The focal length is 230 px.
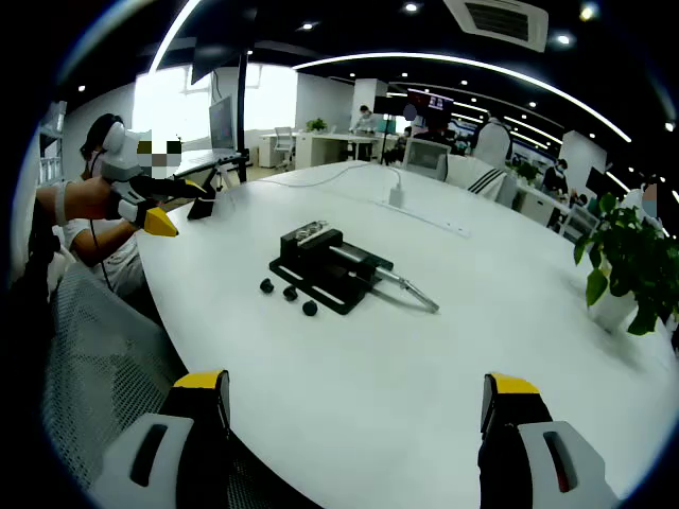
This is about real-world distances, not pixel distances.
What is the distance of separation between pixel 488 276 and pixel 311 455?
1.326 ft

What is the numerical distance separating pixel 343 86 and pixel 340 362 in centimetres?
678.7

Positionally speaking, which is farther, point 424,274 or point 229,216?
point 229,216

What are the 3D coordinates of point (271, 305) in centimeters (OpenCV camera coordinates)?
(-10.3, 4.7, 27.4)

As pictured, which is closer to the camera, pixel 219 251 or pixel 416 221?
pixel 219 251

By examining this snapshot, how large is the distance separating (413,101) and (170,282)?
3.153m

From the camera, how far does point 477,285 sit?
34.7 centimetres

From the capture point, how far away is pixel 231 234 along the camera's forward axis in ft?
1.351

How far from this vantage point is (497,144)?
1.513 metres

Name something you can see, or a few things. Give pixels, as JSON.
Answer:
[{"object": "mesh chair seat", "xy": [102, 361]}]

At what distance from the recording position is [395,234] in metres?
0.464

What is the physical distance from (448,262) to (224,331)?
38.3 centimetres

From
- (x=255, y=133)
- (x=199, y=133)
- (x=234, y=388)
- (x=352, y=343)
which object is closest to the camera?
(x=234, y=388)

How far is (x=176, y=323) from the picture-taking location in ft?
0.732

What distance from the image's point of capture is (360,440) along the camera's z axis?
0.505 feet

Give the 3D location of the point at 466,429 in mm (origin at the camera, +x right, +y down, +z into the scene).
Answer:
(112, 157, 158)

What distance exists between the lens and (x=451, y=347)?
24.3 cm

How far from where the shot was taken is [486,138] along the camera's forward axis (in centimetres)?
156.4
